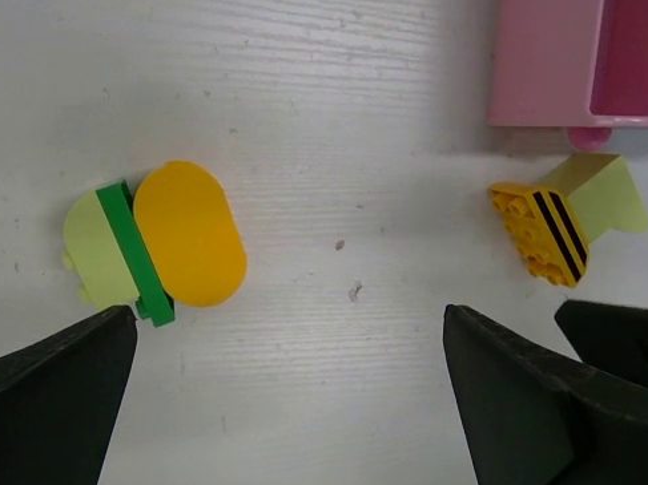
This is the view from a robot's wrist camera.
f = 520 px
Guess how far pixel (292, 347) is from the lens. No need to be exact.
About 28 centimeters.
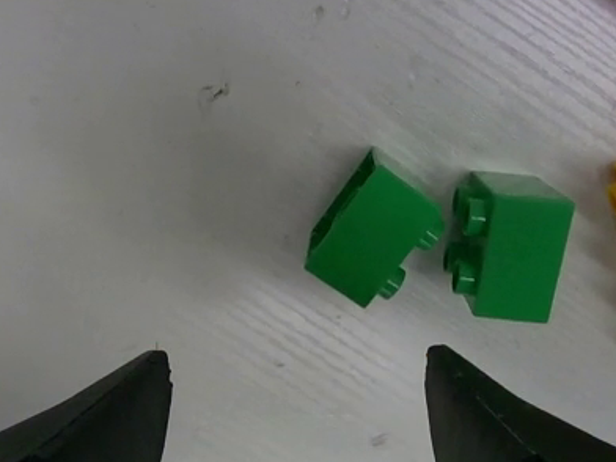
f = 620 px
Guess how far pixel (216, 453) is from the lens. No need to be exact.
About 21 centimeters.
